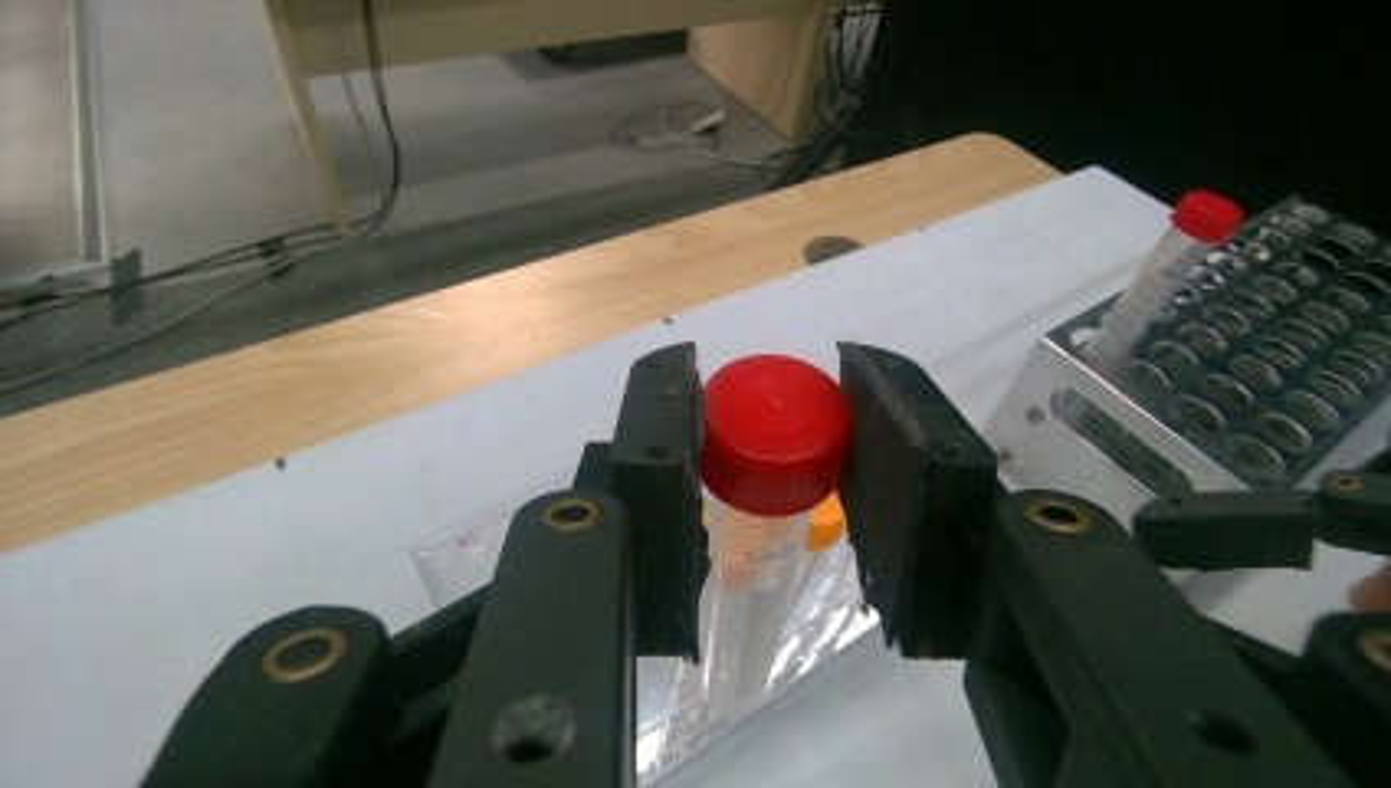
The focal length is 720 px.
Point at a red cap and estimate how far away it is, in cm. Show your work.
Position in the image: (775, 402)
Endpoints: (775, 356), (775, 513)
Span in pixels = 513 - 356 = 157 px
Real span ≈ 2.3 cm
Distance = focal length · real span / span in pixels = 720 · 2.3 / 157 = 10.5 cm
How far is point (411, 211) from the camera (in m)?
1.62
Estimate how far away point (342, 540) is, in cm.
29.0
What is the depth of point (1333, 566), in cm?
32.6
